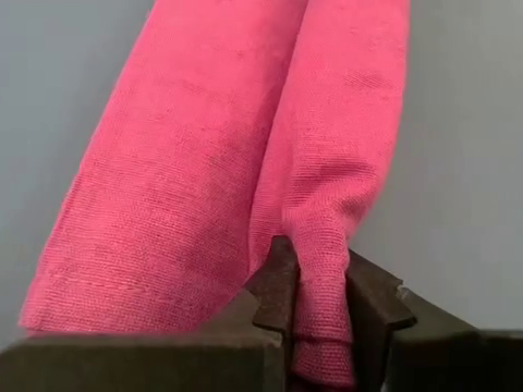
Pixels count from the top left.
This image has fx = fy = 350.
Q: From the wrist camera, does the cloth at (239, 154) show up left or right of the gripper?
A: Left.
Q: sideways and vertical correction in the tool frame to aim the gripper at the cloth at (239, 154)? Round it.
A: Left: 2 centimetres, up: 3 centimetres.
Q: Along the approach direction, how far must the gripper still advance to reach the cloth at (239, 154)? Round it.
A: Roughly 3 centimetres.
